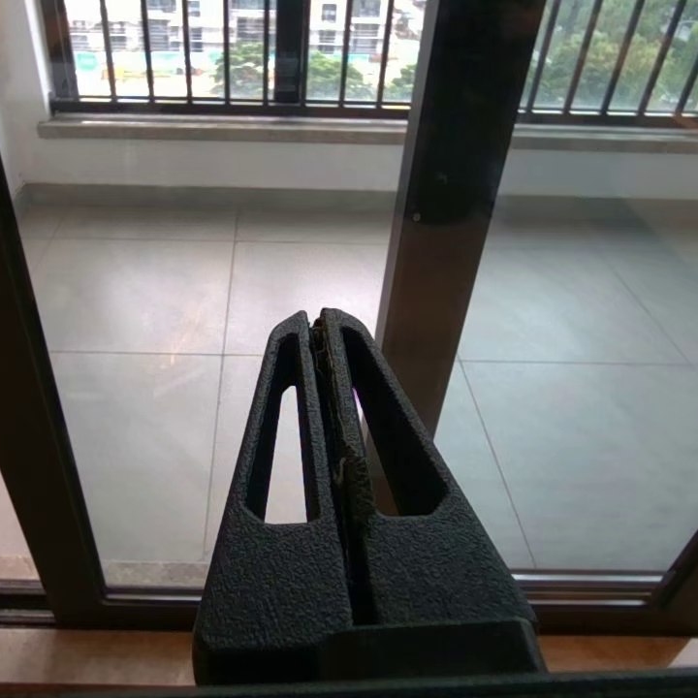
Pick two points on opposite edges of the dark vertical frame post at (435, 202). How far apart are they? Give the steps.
Physical size: about 8.9 cm
Edges: (398, 194), (490, 216)
Size in the image = sqrt((490 - 398)^2 + (216 - 194)^2) = 95 px
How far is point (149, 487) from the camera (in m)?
0.828
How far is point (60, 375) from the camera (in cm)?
70.5
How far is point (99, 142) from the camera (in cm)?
53.5
